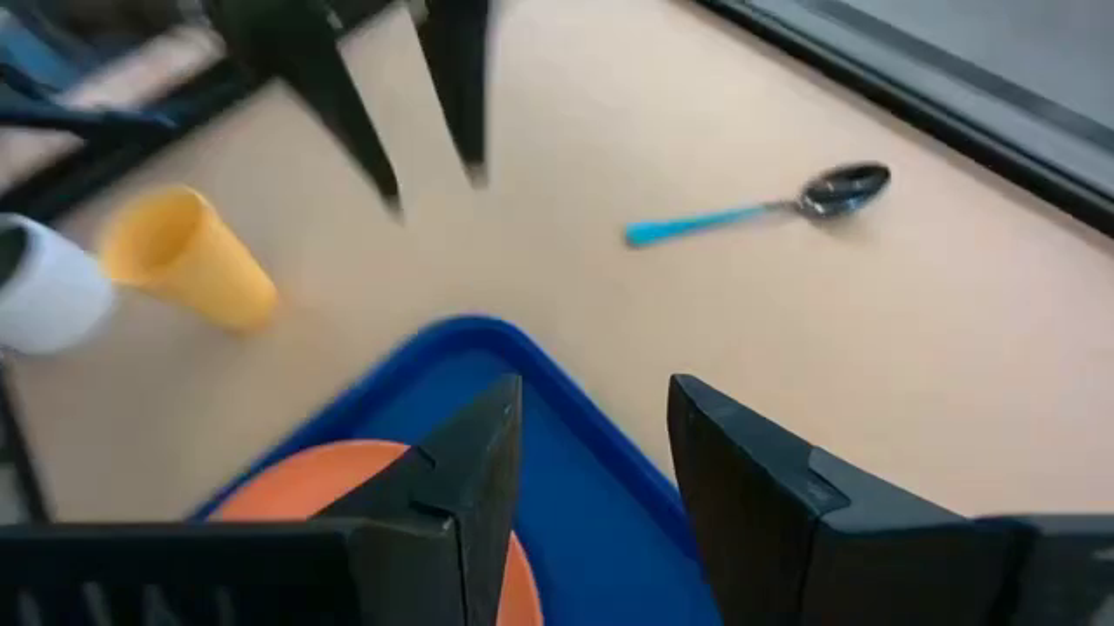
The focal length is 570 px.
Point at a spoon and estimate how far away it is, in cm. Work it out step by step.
Location: (766, 213)
Opposite edges: (633, 248), (890, 178)
Apparent size = √((890 − 633)² + (248 − 178)²) = 266 px
Physical size ≈ 19.8 cm
Distance = focal length × physical size ÷ apparent size = 570 × 19.8 ÷ 266 = 42.4 cm
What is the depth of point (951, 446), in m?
0.362
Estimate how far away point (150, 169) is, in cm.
61.1
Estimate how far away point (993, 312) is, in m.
0.399
